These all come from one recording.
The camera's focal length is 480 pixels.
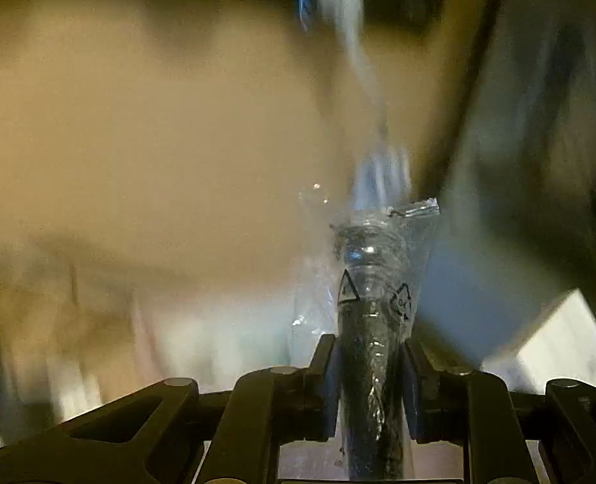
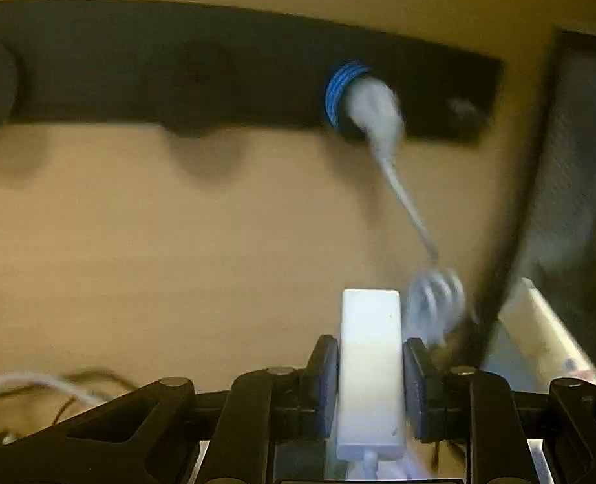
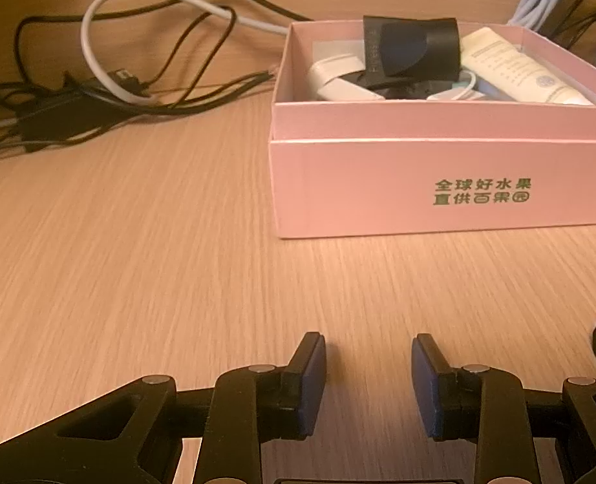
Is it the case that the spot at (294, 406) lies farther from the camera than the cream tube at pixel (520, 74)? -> no
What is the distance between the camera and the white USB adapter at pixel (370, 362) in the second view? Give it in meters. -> 0.13 metres
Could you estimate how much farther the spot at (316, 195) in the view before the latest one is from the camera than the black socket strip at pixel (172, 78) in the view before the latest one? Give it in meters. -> 0.09 metres
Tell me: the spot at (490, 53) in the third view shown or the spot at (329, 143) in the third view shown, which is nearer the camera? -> the spot at (329, 143) in the third view shown
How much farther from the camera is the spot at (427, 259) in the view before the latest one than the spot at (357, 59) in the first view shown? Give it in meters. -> 0.11 metres
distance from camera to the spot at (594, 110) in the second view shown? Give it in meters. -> 0.31 metres
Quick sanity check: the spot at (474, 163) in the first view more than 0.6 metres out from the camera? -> no
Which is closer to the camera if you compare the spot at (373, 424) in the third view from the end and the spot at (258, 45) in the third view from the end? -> the spot at (373, 424) in the third view from the end
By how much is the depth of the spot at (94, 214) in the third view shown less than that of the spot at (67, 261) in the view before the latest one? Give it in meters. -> 0.08 metres
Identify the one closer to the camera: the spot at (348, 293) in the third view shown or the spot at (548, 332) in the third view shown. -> the spot at (548, 332) in the third view shown
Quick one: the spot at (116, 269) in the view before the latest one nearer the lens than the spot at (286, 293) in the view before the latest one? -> yes
